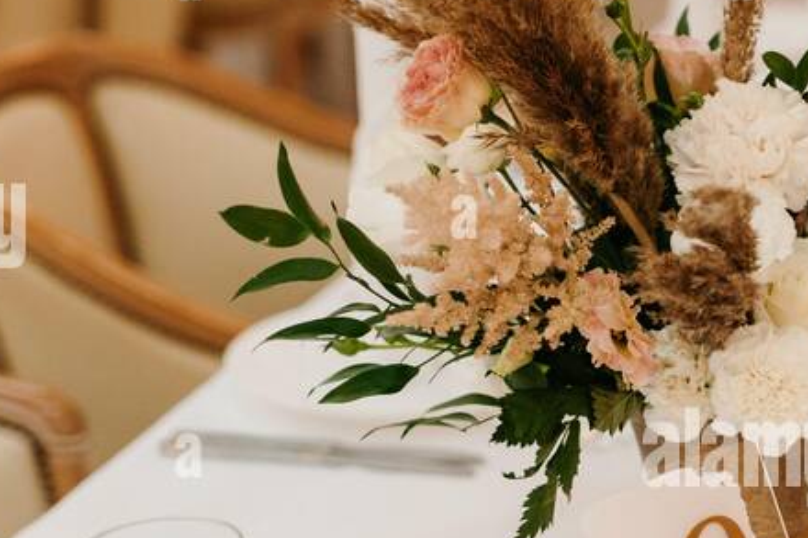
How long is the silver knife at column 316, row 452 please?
~0.19 metres
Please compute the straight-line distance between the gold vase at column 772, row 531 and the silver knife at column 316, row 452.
~0.42 metres
